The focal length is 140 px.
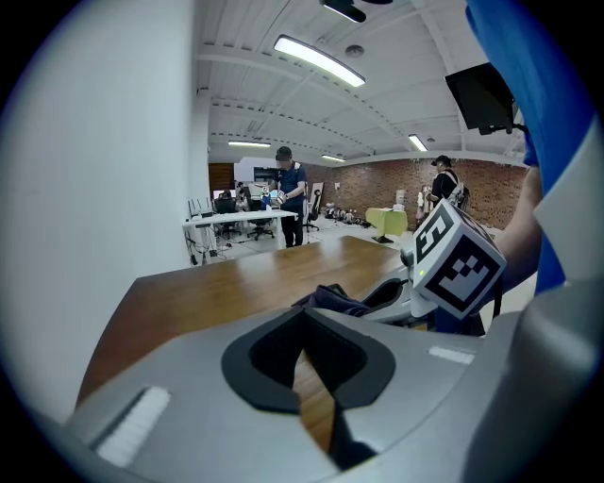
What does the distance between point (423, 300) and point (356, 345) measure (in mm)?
101

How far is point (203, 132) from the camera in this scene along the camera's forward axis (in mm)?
1414

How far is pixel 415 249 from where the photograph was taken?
0.441 ft

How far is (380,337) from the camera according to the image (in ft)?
0.199

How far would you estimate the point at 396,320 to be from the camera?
125 mm

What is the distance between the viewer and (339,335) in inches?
2.70

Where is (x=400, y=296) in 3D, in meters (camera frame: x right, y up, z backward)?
(0.114, -0.067, -0.142)

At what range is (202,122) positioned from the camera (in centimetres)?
135.8

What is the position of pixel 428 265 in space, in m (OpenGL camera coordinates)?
(0.104, -0.021, -0.095)

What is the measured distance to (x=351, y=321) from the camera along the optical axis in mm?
81

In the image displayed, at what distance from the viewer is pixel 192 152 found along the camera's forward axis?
1.389 meters

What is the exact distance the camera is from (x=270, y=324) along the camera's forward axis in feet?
0.257

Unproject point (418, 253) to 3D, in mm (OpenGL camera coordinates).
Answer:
(119, -14, -124)

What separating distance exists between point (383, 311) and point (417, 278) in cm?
6.4
